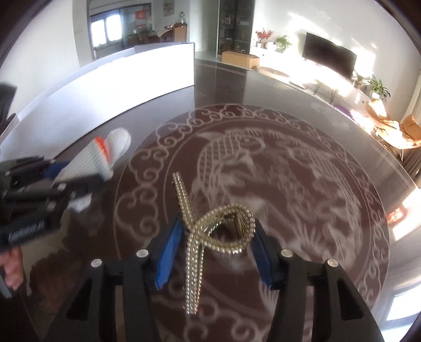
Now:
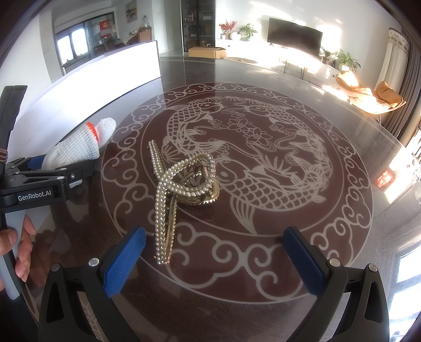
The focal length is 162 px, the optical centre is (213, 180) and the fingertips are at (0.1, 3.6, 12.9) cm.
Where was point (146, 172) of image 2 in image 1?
[168, 228]
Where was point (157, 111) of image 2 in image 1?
[187, 137]
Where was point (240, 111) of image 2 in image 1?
[283, 156]
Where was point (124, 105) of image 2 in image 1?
[148, 117]
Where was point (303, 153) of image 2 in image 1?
[340, 222]
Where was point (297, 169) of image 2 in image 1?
[331, 243]
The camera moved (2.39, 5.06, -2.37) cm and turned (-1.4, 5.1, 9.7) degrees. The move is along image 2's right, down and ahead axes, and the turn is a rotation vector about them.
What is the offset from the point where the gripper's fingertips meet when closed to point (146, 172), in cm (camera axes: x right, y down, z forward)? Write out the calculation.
In image 1: (168, 228)
Lens distortion: small
With the camera's turn undone = (168, 228) rotated by (1.4, -5.1, -9.7) degrees = (161, 233)
Disparity in y = 233 - 172 = 61 px
Pixels from centre = 233 - 180 = 53 px
Depth = (focal length * move down - pixels from centre * move ahead) / disparity = (162 * 5.06 - 53 * (-2.37)) / 61 = (819.72 - (-125.61)) / 61 = 945.33 / 61 = 15.5 cm
Right of the camera ~ -6.8 cm
Down from the camera ~ -0.8 cm
From the fingertips = (right, down, depth) - fingertips = (-6.8, -0.8, 15.5) - (0.1, 3.6, 12.9) = (-6.9, -4.4, 2.6) cm
Between the fingers? no
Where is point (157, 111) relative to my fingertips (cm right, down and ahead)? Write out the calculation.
In image 1: (187, 137)
Lens distortion: too large to triangulate
Estimated depth ~ 21.6 cm
Right of the camera ~ -8.3 cm
Down from the camera ~ -10.2 cm
From the fingertips = (right, down, depth) - fingertips = (-8.3, -10.2, 21.6) - (0.1, 3.6, 12.9) = (-8.4, -13.8, 8.7) cm
Between the fingers? no
